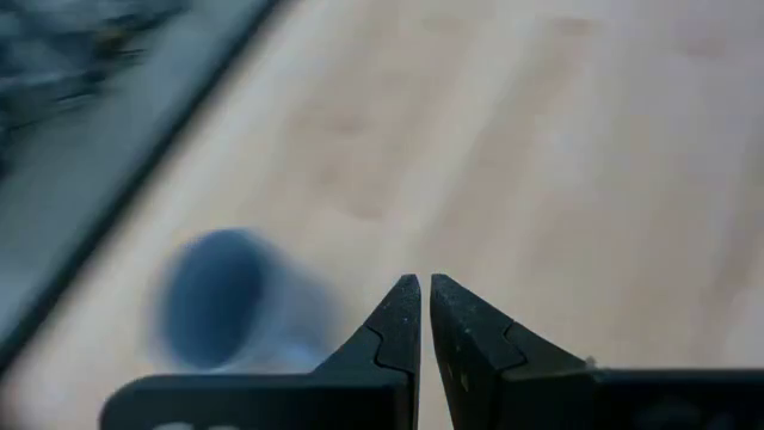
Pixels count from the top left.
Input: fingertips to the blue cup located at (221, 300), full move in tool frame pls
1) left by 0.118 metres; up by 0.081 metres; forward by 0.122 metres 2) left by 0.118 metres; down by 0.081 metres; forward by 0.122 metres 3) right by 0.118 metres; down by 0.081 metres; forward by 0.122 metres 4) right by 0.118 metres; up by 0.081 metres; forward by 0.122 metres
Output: 2
